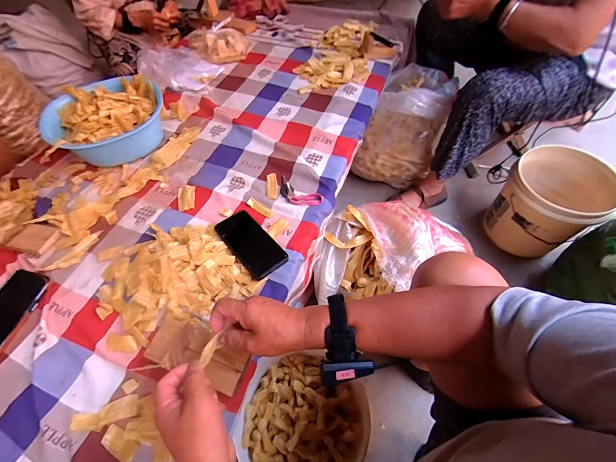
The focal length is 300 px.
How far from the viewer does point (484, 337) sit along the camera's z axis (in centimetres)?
31.5

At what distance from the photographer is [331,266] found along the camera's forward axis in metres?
0.794

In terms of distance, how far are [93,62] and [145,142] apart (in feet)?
2.996

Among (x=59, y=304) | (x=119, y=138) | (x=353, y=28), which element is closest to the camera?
(x=59, y=304)

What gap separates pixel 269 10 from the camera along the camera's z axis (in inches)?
41.53

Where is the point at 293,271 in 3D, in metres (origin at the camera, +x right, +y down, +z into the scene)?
(-0.029, 0.078, 0.569)

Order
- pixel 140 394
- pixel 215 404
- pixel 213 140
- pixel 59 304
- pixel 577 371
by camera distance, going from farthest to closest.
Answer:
1. pixel 213 140
2. pixel 59 304
3. pixel 140 394
4. pixel 215 404
5. pixel 577 371

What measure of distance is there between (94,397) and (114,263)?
9.25 inches

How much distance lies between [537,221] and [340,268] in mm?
546

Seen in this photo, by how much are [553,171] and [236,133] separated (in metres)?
0.961

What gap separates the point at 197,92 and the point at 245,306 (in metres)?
0.746

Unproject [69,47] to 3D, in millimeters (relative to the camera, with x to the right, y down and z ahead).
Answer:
(-950, -732, 1178)

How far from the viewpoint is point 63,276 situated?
57.3cm

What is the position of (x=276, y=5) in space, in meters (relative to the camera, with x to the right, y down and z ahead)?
(-0.115, -0.809, 1.061)

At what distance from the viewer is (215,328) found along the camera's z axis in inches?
15.86

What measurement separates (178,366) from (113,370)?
0.176 metres

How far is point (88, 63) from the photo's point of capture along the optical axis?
123.4 centimetres

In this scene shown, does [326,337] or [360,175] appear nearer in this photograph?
[326,337]

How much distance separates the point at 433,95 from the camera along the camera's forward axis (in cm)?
76.2

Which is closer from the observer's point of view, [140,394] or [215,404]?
[215,404]

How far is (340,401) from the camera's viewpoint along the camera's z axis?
59.3cm

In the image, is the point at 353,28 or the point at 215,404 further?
the point at 353,28

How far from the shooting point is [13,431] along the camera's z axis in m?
0.438
